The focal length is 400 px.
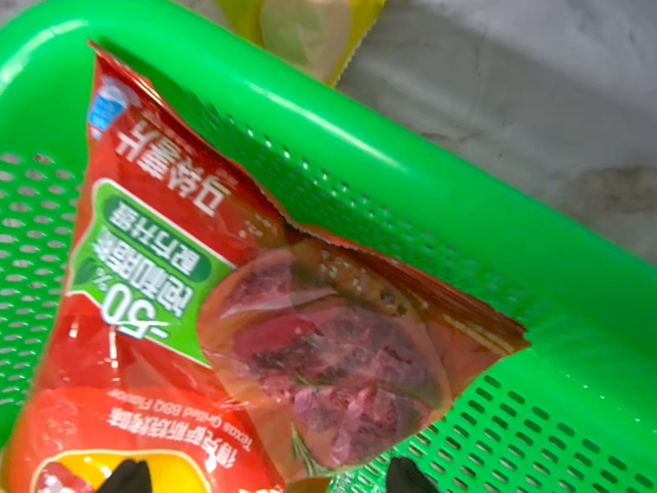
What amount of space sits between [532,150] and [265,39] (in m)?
0.130

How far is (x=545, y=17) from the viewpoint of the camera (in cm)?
20.2

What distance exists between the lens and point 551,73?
202 mm

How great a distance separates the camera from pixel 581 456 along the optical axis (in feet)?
0.638

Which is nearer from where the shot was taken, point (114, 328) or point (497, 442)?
point (114, 328)

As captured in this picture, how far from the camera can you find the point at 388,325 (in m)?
0.140

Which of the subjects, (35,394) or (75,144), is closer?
(35,394)

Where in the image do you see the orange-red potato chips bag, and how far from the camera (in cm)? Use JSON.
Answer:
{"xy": [174, 327], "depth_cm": 12.3}

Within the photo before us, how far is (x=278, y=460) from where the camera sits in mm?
126

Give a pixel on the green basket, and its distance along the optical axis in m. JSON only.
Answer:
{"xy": [385, 140], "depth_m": 0.112}

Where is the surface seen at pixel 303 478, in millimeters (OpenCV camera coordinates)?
(-9, 70, 130)

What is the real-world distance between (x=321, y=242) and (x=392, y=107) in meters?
0.096

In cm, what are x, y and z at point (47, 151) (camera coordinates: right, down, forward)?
(-11.2, -3.5, 14.5)

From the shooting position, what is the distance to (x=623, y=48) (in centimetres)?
19.9

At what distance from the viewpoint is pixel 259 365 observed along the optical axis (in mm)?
126

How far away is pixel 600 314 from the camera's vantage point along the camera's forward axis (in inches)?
4.47

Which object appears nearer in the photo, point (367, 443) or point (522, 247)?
point (522, 247)

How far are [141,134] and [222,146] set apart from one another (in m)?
0.035

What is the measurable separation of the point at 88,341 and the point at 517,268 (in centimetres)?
13.1
